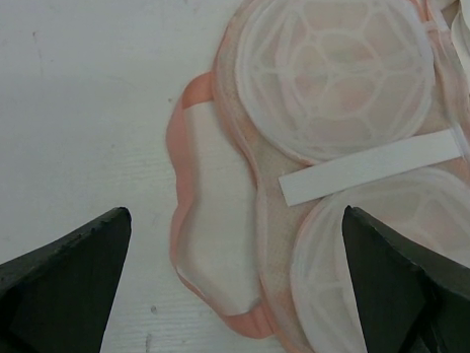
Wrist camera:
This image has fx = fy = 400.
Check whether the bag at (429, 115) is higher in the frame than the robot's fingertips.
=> yes
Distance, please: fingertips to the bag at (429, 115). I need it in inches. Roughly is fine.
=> 8
